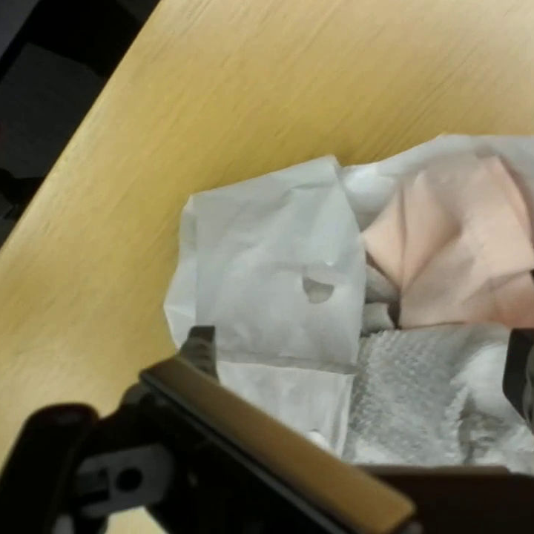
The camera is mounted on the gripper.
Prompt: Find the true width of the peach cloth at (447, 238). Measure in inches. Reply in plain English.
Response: The breadth of the peach cloth at (447, 238) is about 2.6 in.

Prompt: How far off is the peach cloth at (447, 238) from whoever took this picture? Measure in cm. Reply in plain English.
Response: The peach cloth at (447, 238) has a depth from the camera of 23.8 cm.

